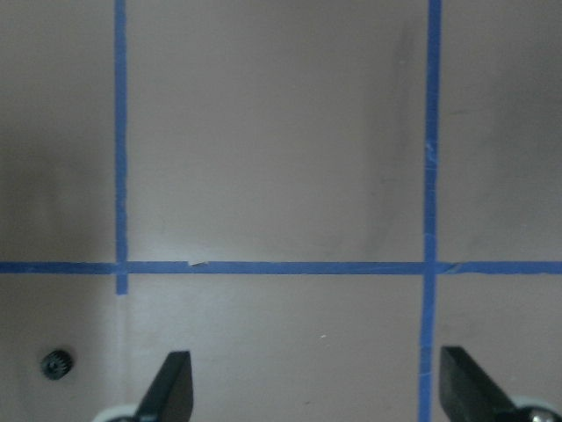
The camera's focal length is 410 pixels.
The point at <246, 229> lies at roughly 326 mm from the camera.
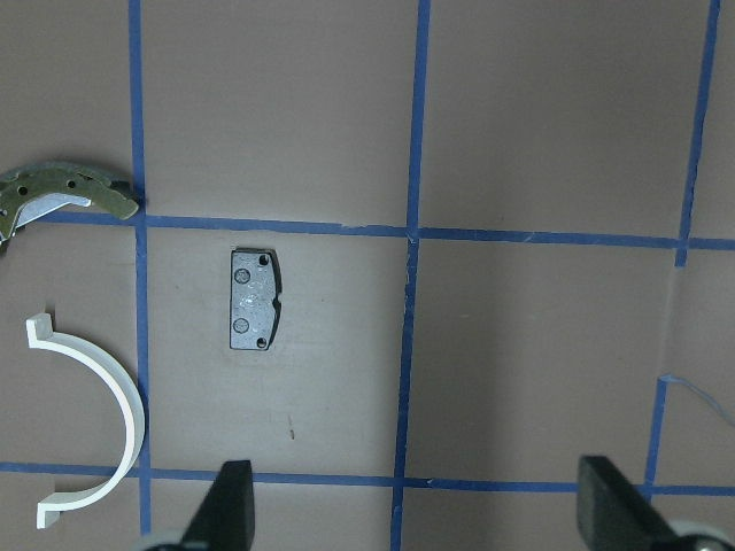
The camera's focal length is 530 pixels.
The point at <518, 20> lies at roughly 446 mm from the camera.
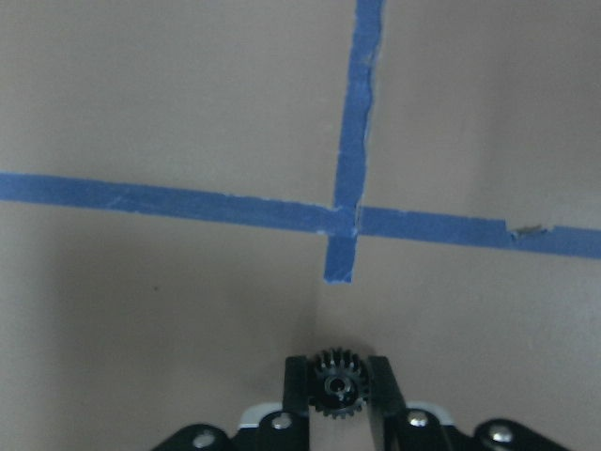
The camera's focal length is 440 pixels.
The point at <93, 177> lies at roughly 148 mm from the camera.
